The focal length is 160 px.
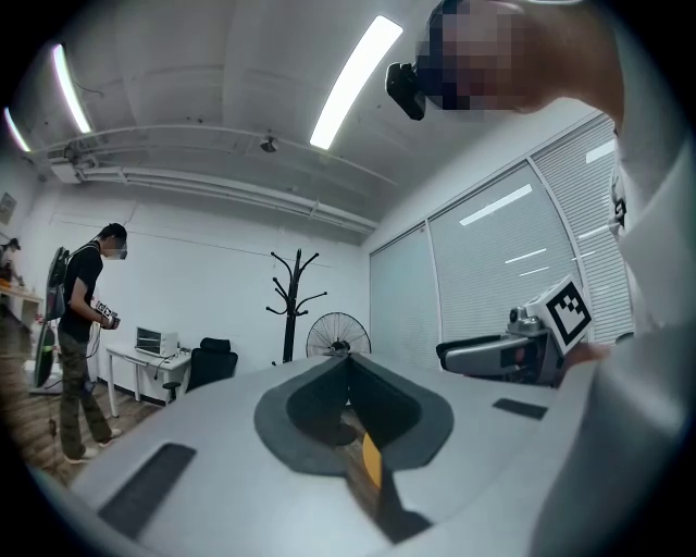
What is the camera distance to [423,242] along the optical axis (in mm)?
1621

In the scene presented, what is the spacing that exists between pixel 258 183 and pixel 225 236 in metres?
0.909

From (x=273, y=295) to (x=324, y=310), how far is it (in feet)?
2.359

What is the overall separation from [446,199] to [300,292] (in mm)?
2056

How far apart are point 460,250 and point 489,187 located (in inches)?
24.13

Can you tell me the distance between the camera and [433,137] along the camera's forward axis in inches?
63.60

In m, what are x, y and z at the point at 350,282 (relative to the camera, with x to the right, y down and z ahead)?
(0.055, 0.090, 2.552)

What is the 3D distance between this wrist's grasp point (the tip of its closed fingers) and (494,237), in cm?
146.1

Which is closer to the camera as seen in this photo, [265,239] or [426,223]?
[426,223]

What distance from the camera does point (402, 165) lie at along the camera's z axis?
6.884 feet

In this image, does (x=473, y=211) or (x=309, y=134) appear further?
(x=309, y=134)

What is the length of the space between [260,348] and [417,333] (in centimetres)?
179.0

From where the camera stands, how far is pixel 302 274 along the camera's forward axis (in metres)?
2.268

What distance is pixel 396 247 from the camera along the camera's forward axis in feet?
6.570

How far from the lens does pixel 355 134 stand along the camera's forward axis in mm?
1857

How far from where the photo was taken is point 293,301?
88.6 centimetres

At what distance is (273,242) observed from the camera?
7.213 ft

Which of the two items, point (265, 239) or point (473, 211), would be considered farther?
point (265, 239)

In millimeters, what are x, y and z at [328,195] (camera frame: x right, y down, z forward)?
(-297, -1328, 2504)

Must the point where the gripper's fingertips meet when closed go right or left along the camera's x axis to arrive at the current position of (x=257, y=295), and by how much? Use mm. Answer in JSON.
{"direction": "left", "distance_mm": 1151}

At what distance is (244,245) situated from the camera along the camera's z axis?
2.000 meters

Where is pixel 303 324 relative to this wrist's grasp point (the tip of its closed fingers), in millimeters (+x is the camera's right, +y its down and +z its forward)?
(-576, 581, 1961)

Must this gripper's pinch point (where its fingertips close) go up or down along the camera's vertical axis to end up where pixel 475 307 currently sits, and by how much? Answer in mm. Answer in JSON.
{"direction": "down", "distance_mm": 181}

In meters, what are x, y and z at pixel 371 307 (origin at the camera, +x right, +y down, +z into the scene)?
(0.335, 0.427, 2.230)

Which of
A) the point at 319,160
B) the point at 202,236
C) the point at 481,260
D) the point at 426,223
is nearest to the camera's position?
the point at 481,260

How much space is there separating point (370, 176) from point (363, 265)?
1.523 meters

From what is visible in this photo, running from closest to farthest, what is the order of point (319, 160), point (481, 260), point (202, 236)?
point (481, 260) → point (202, 236) → point (319, 160)
